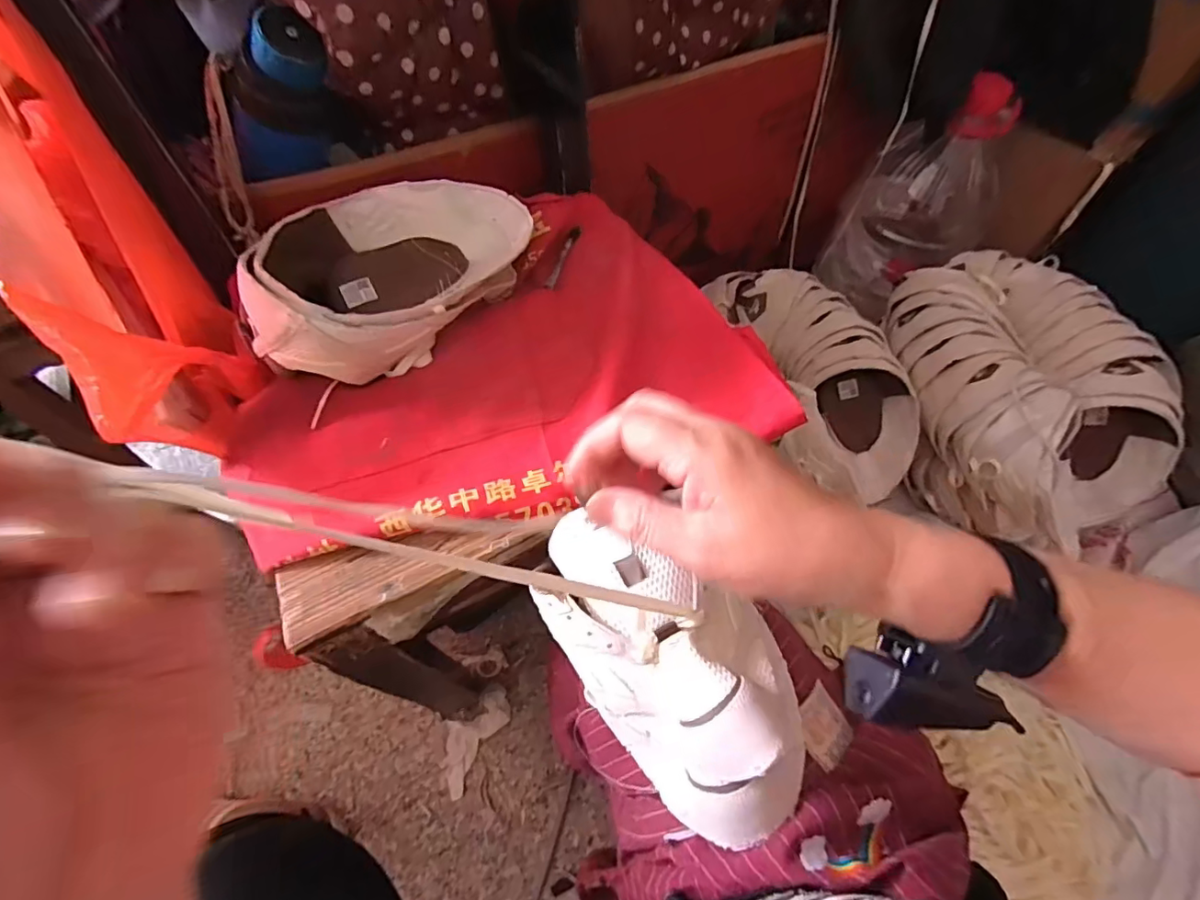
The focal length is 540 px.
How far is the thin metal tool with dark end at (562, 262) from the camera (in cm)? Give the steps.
Edge pixels: (578, 226), (547, 289)
Real size ≈ 7.0 cm
Size in pixels = sqrt((578 - 547)^2 + (289 - 226)^2) = 70 px
Distance = focal length * real size / size in pixels = 540 * 7.0 / 70 = 54.0 cm
